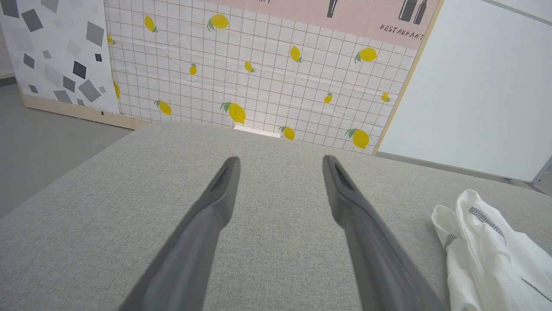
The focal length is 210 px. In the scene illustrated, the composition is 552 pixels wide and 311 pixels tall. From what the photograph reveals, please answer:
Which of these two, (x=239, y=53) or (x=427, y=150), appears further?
(x=427, y=150)

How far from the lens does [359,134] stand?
100.1cm

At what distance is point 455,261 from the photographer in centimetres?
24.0

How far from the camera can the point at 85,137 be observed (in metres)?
0.99

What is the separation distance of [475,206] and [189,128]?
0.50m

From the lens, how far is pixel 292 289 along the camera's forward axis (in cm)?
20.0

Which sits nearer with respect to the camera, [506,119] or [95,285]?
[95,285]

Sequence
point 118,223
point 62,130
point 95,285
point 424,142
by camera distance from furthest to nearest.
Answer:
point 424,142, point 62,130, point 118,223, point 95,285

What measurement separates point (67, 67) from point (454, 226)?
1474 millimetres

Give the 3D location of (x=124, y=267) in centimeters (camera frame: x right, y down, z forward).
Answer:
(-14.0, 11.3, 19.1)

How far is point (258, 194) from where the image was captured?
0.994 ft

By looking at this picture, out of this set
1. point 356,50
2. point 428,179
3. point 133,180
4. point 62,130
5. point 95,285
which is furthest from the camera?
point 62,130

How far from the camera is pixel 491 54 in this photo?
0.95 metres

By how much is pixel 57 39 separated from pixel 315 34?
113.8 centimetres

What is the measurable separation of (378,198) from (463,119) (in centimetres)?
116.8

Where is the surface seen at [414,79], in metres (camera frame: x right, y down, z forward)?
(0.688, -0.333, 1.031)

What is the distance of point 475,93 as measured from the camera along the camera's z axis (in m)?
1.04

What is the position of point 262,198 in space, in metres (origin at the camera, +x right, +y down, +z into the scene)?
(-0.017, 0.072, 0.296)

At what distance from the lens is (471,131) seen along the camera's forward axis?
113.6 cm

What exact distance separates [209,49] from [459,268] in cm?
97.4

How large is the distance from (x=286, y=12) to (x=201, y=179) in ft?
2.47

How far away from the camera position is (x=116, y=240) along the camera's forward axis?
211mm

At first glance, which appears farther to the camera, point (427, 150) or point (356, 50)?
point (427, 150)
